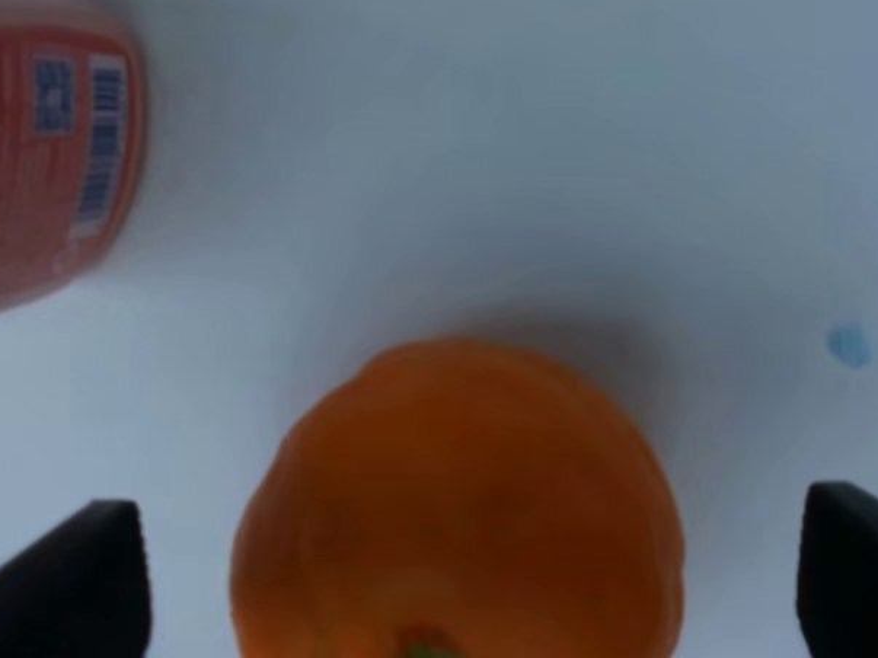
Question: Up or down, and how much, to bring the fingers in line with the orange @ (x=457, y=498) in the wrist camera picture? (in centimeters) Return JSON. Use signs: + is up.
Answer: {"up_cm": 0.4}

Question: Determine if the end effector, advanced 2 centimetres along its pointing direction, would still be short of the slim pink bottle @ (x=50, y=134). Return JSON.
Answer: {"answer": true}

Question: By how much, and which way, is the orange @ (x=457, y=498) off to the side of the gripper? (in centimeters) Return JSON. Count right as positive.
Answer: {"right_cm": -0.2}

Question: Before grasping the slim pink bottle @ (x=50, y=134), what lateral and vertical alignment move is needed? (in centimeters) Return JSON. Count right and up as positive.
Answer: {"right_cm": -6.2, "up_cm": 4.9}

